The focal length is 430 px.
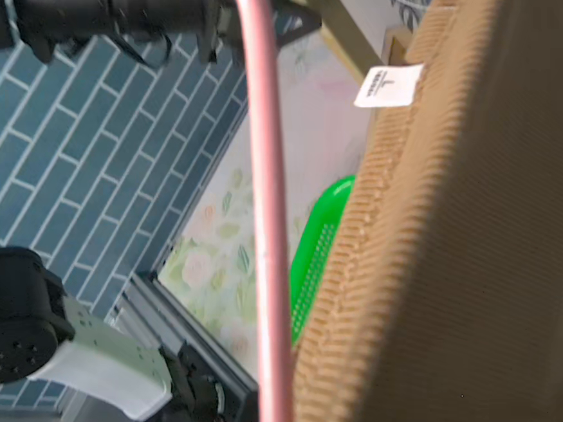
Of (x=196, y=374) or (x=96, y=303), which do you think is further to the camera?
(x=96, y=303)

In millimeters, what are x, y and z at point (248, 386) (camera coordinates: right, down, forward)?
(-48, 231, 654)

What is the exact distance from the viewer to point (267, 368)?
0.070m

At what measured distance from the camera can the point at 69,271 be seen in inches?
30.52

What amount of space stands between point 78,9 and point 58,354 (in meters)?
0.288

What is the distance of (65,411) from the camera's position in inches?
33.09

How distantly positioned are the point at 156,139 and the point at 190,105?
9.2cm

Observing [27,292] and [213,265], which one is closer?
[27,292]

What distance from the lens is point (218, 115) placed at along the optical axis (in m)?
0.881

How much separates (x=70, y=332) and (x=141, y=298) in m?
0.445

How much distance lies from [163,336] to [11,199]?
32.4cm

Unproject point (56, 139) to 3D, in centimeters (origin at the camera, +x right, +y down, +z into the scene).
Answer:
(-35.7, -10.6, 67.2)

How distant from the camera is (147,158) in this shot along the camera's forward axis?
803mm

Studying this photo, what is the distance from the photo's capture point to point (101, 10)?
0.235 meters

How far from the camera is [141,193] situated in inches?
32.30

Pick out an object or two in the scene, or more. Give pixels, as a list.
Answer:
- pink hanger [263,163]

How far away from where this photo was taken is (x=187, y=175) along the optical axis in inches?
34.70

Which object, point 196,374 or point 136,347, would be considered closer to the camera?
point 136,347
